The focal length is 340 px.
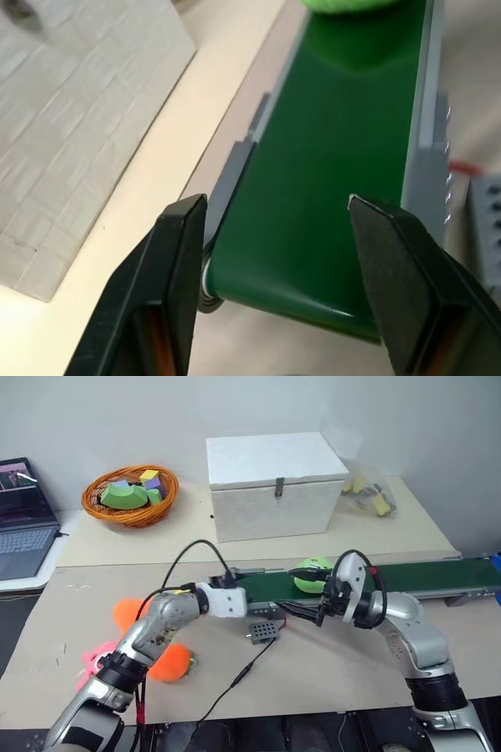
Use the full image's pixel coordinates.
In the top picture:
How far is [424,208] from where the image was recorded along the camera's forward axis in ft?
0.438

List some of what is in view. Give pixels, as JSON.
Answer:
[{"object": "belt", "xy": [334, 149]}]

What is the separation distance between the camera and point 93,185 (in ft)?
1.000

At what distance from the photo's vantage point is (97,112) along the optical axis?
0.983 feet

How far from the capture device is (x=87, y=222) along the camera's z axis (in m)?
0.303

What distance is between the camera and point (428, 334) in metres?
0.064

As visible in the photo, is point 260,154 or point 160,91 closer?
point 260,154

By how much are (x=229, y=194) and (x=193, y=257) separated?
0.307 feet

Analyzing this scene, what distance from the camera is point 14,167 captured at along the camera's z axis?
243mm

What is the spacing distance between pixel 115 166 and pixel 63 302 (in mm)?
130

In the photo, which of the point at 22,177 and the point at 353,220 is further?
the point at 22,177

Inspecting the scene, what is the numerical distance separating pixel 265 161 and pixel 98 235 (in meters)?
0.188

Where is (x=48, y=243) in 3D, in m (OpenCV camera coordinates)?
(-0.165, 0.045, 0.272)

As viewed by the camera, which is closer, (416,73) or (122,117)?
(416,73)

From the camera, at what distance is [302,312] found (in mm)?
130

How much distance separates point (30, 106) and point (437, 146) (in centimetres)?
26.9

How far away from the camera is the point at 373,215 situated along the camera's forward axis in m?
0.087

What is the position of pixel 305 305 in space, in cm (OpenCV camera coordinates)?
(2.1, 4.5, 12.9)
